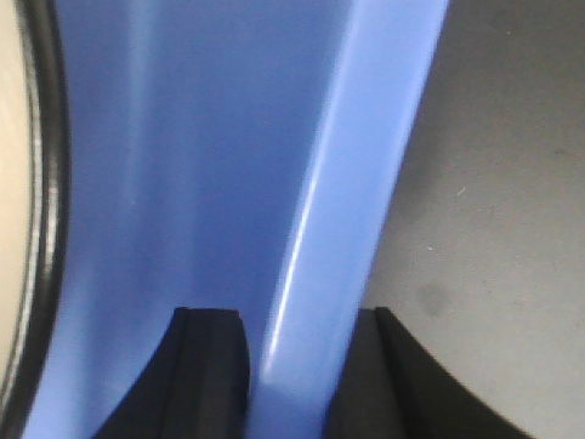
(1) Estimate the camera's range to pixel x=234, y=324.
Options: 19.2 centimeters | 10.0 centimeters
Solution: 10.0 centimeters
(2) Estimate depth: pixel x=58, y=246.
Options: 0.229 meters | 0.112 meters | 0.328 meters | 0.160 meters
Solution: 0.112 meters
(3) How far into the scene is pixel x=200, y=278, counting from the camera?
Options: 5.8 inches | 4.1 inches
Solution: 5.8 inches
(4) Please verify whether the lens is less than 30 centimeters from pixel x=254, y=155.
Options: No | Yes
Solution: Yes
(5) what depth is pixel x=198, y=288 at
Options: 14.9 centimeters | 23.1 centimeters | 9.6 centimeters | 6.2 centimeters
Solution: 14.9 centimeters
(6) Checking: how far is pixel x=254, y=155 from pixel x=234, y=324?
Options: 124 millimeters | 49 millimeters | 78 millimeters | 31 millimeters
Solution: 49 millimeters
